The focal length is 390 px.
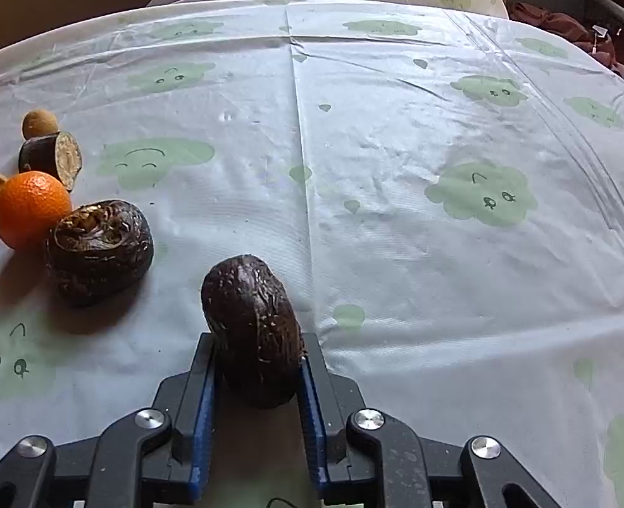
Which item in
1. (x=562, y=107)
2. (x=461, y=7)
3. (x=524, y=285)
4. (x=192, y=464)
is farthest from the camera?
(x=461, y=7)

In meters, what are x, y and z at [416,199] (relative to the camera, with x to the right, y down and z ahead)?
(0.049, -0.025, 0.176)

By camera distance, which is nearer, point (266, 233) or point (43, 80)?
point (266, 233)

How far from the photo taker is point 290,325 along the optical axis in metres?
0.10

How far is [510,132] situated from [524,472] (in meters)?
0.21

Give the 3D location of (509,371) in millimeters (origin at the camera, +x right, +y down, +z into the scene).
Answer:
(74, 43, 125)

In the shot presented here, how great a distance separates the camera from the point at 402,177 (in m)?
0.18

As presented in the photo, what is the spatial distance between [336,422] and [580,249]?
159mm

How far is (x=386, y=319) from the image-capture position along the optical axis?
0.14 meters

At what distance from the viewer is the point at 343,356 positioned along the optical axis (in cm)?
12.9

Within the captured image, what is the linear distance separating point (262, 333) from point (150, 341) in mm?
57

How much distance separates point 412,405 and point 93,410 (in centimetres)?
10.7

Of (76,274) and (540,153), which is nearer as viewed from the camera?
(76,274)

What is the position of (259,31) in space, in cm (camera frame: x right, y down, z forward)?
(-4.0, -19.3, 29.7)

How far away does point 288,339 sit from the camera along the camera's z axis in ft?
0.33

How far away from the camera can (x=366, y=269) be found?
152mm

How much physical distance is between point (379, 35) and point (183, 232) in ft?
0.82

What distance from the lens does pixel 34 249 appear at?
143 mm

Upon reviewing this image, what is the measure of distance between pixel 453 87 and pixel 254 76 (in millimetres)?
140

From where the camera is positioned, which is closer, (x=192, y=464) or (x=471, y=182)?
(x=192, y=464)

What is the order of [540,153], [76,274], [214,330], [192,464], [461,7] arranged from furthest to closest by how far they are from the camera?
[461,7] → [540,153] → [76,274] → [214,330] → [192,464]

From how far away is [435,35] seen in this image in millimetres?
305

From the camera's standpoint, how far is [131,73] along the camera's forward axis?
256 millimetres
